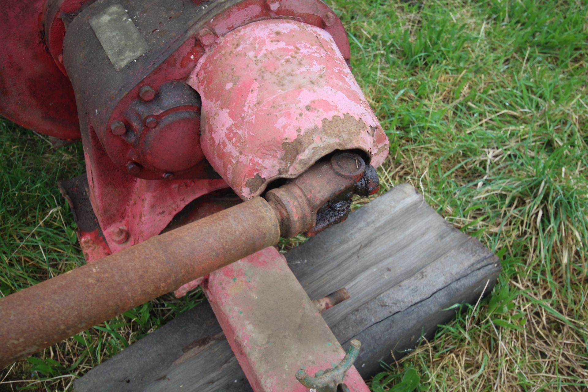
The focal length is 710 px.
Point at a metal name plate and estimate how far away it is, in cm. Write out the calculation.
Position in the image: (118, 36)
Edge pixels: (103, 10), (132, 60)
Size in pixels = √((132 − 103)² + (60 − 10)²) = 58 px
Real size ≈ 6.9 cm
Depth = focal length × real size ÷ size in pixels = 710 × 6.9 ÷ 58 = 84.5 cm
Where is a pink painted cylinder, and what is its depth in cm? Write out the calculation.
Position in the image: (280, 104)
Edge pixels: (188, 83), (378, 123)
Size in pixels = √((378 − 188)² + (123 − 83)²) = 194 px
Real size ≈ 22.2 cm
Depth = focal length × real size ÷ size in pixels = 710 × 22.2 ÷ 194 = 81.2 cm
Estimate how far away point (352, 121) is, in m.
0.786
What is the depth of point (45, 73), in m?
1.040
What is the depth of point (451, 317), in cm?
109.7
